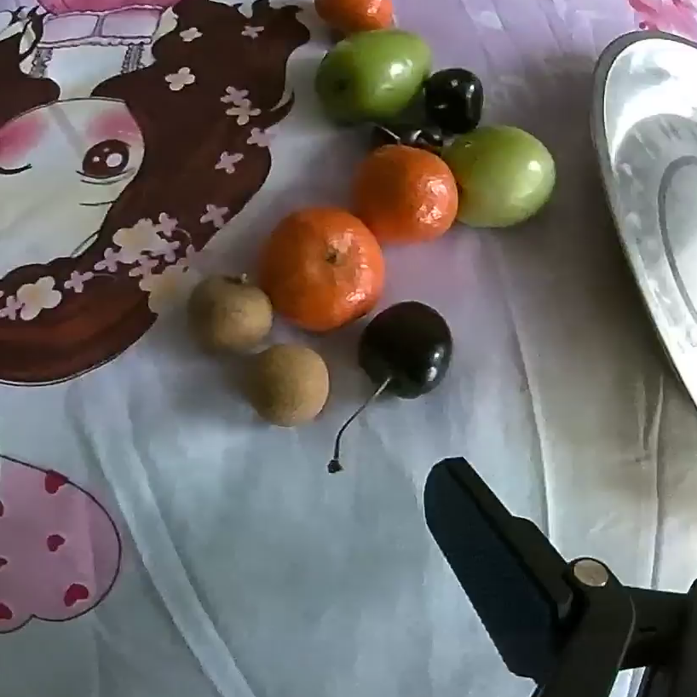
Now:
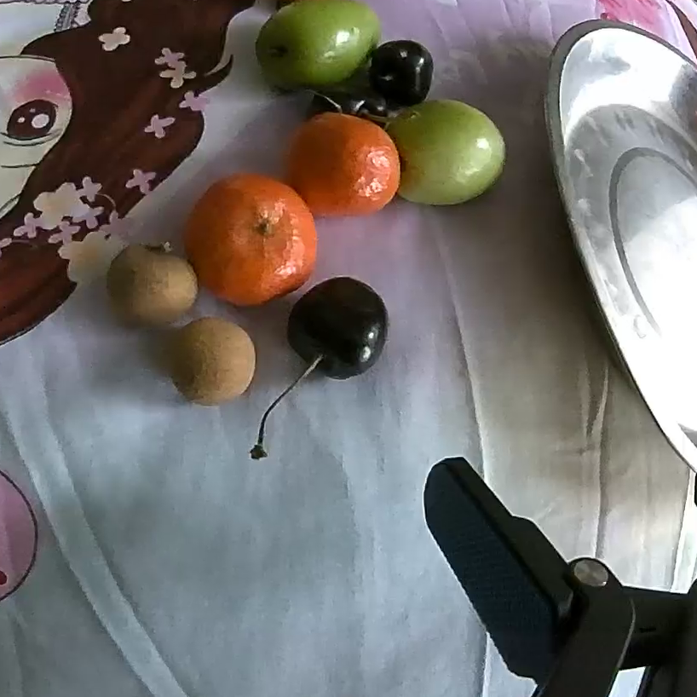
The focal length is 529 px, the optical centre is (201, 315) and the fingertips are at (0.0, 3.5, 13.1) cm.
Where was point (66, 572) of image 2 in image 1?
[150, 587]
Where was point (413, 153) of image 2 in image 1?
[469, 179]
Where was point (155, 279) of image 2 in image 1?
[234, 309]
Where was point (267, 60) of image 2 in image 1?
[327, 95]
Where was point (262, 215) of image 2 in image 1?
[332, 245]
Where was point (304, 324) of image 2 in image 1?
[374, 346]
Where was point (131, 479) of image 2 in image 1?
[213, 498]
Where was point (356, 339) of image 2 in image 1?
[423, 359]
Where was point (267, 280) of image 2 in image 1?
[338, 306]
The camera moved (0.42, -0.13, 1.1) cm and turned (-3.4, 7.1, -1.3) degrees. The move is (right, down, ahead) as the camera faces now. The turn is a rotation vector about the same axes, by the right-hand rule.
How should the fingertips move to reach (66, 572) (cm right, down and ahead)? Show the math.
Same point in image 1: (150, 587)
Lens distortion: large, but it has little effect on this depth
Without the rotation = (150, 587) rotated by (3.4, -7.1, 1.3) degrees = (79, 551)
Shift in y = 551 - 572 = -21 px
Pixels from centre = 551 - 315 = 236 px
Depth = (focal length × move down - pixels from centre × move ahead) / shift = (529 × (-0.13) - 236 × 1.1) / (-21) = (-68.77 - 259.6) / (-21) = -328.37 / (-21) = 15.6 cm
Right of the camera ≈ -4.5 cm
Down from the camera ≈ 8.4 cm
From the fingertips = (right, down, depth) - fingertips = (-4.5, 8.4, 15.6) - (0.0, 3.5, 13.1) = (-4.5, 4.9, 2.5) cm
Is that point where the fingertips would close? no
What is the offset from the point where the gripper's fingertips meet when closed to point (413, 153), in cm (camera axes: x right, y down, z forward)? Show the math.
Same point in image 1: (469, 179)
Lens distortion: too large to triangulate
Depth ≈ 18.7 cm
Right of the camera ≈ 8.2 cm
Down from the camera ≈ -6.3 cm
From the fingertips = (right, down, depth) - fingertips = (8.2, -6.3, 18.7) - (0.0, 3.5, 13.1) = (8.2, -9.8, 5.6) cm
Is that point where the fingertips would close? no
